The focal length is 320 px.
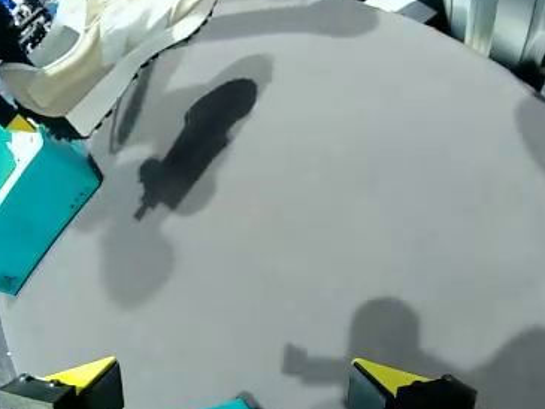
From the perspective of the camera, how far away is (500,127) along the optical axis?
1.142 ft

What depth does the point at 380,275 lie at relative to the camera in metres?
0.31

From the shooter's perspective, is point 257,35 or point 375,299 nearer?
point 375,299

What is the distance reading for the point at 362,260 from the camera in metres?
0.33

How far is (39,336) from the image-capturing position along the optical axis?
15.34 inches

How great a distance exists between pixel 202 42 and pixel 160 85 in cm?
13.3

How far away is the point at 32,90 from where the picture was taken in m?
0.22

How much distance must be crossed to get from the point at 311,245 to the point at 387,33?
40.6 cm

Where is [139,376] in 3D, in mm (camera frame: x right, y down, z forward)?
(-164, 210, 324)

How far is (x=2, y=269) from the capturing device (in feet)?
1.29

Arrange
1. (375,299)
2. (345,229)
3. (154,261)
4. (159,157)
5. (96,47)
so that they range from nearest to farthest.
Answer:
(96,47) → (375,299) → (345,229) → (154,261) → (159,157)

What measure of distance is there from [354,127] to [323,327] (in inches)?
9.98

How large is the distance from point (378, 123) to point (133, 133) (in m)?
0.40

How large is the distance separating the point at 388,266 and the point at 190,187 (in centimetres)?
27.5

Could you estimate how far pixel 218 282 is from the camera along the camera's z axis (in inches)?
13.97

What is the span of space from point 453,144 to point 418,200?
0.10 m

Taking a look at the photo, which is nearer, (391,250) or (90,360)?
(391,250)

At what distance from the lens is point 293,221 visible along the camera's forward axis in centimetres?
36.5

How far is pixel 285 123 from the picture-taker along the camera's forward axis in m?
0.43

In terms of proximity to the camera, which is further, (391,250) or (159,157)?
(159,157)

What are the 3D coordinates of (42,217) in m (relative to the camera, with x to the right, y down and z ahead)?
(-0.376, 0.007, 0.422)

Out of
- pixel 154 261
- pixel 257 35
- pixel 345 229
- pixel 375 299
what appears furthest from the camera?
pixel 257 35

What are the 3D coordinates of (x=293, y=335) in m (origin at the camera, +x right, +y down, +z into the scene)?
(0.023, 0.134, 0.308)
